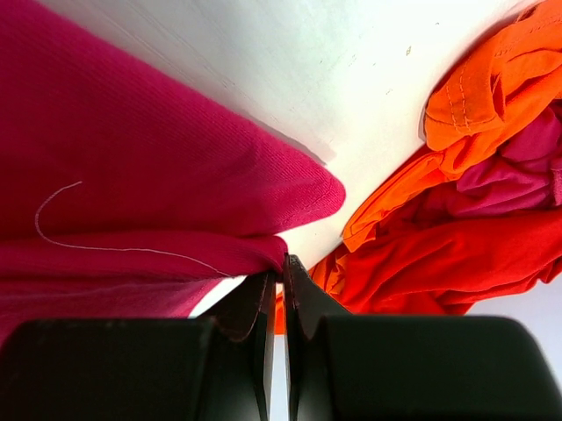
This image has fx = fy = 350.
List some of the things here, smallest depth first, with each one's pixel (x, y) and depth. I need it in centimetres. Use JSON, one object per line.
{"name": "orange garment", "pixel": [503, 84], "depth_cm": 19.3}
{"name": "red garment", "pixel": [446, 268], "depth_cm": 31.0}

